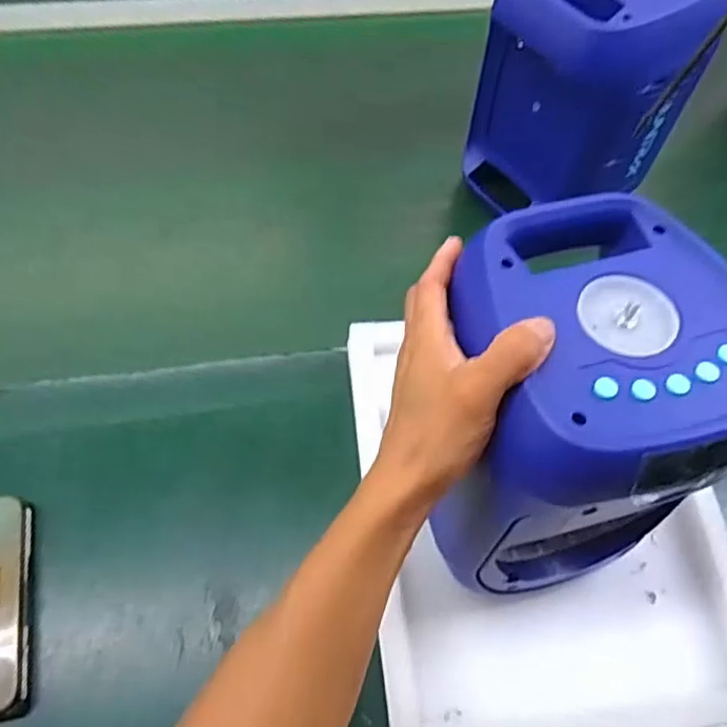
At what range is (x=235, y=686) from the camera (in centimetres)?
28.9

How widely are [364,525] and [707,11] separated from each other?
499 mm

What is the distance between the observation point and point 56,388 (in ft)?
1.882

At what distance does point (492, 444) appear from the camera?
1.043 ft

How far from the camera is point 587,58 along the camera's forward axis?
540 mm

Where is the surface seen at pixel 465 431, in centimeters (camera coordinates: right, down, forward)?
(5.0, 3.4, 30.6)

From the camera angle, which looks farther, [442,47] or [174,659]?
[442,47]

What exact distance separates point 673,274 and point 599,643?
0.989ft

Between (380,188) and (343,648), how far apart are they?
763 mm

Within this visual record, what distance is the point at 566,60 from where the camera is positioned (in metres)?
0.553

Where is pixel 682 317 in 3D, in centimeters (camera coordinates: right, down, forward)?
(16.7, -2.3, 33.3)

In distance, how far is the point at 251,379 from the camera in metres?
0.584

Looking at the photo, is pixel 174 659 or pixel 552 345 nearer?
pixel 552 345

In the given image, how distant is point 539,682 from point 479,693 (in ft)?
0.166

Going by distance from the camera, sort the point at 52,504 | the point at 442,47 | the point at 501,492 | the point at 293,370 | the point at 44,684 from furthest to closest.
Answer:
the point at 442,47, the point at 293,370, the point at 52,504, the point at 44,684, the point at 501,492

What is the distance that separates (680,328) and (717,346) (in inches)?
0.77

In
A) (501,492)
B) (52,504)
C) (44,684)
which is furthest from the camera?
(52,504)

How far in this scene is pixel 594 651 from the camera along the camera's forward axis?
478 millimetres

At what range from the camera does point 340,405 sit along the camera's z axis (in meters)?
0.569

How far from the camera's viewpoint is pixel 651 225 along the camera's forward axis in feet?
1.219

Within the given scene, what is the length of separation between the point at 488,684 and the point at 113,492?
0.338m

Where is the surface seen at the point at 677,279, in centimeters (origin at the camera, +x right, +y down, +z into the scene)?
(17.0, -4.4, 34.6)

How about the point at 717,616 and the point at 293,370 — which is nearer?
the point at 717,616
